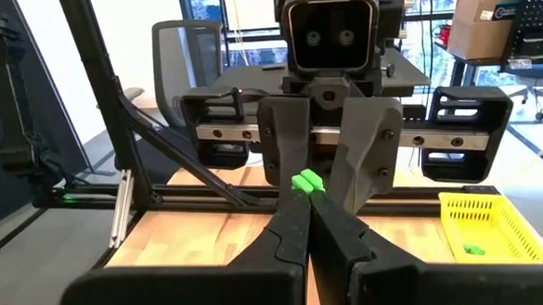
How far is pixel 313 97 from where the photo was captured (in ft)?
0.588

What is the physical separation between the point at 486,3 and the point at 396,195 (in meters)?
1.773

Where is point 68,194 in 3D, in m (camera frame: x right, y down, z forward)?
(-0.489, 0.101, 0.736)

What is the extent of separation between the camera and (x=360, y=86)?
0.610 feet

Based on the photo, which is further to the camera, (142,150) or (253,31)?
(253,31)

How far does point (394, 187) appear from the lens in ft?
2.108

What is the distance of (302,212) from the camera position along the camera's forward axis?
3.31 inches

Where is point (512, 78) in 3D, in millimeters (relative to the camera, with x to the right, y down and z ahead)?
(2480, -763, 2961)

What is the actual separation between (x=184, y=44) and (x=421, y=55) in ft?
8.307

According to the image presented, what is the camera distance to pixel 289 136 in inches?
6.39

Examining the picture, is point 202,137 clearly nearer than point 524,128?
Yes

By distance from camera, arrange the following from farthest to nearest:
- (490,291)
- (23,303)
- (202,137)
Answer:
(23,303)
(202,137)
(490,291)

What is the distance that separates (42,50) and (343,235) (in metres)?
2.799

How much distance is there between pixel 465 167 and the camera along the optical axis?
0.579ft

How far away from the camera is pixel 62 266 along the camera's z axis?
1.621 metres

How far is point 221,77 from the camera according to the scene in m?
1.329

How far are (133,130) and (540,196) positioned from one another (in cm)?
232.1

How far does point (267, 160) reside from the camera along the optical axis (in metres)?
0.182

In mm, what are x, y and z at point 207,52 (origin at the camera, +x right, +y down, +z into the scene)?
(-324, -510, 1533)

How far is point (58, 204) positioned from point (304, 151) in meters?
0.764

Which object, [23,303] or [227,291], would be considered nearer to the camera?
[227,291]

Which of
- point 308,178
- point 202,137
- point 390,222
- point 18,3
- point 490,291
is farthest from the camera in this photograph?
point 18,3

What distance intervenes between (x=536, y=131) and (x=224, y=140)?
3.261 metres
